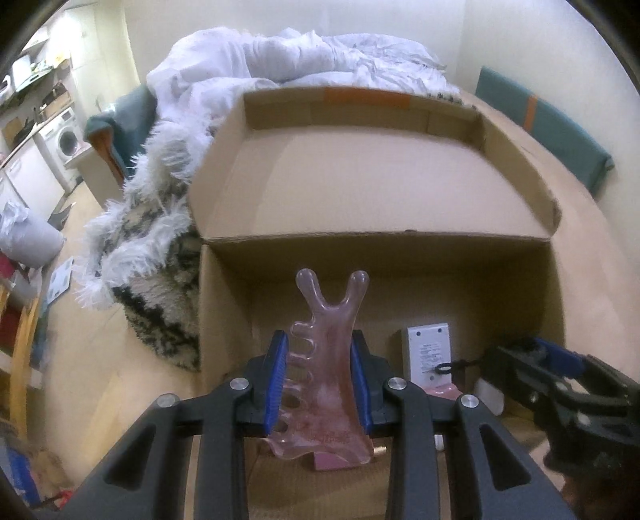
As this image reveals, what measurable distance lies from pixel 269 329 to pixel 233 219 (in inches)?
4.63

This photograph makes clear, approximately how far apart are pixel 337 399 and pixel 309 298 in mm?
52

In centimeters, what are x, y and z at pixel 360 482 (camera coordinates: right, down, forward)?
(3.4, 16.2, 13.6)

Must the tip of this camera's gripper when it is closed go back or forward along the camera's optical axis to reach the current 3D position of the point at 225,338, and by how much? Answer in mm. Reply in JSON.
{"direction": "forward", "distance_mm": 25}

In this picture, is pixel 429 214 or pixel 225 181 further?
pixel 225 181

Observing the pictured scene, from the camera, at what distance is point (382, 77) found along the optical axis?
0.709m

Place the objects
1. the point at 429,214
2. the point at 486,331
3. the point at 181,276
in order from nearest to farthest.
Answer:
the point at 429,214 < the point at 181,276 < the point at 486,331

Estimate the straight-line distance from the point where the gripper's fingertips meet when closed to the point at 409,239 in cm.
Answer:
8.1

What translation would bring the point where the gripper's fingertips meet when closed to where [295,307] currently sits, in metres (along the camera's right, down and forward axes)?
(-0.020, -0.002, 0.101)

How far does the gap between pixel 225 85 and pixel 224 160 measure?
289 mm

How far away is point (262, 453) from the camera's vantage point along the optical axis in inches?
7.34

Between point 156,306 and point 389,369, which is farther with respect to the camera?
point 156,306

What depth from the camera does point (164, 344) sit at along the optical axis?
22.2cm

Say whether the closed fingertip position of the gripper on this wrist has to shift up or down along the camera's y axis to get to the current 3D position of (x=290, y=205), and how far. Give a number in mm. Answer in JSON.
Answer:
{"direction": "up", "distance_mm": 78}

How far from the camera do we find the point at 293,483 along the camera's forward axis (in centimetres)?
13.9

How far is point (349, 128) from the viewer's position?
0.232 meters

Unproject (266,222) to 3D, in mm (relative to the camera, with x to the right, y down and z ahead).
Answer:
(-30, -30, 144)

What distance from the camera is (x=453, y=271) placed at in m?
0.228

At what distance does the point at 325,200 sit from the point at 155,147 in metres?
0.178

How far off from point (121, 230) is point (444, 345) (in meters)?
0.377

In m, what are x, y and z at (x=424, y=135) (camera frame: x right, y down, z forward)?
(0.125, -0.161, 0.237)

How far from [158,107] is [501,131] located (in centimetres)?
52.0

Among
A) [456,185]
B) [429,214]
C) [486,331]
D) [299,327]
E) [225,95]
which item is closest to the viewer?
[299,327]

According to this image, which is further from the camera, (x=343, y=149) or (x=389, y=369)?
(x=343, y=149)

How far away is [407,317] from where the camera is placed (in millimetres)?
229

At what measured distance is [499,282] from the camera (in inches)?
8.90

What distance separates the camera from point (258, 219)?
145mm
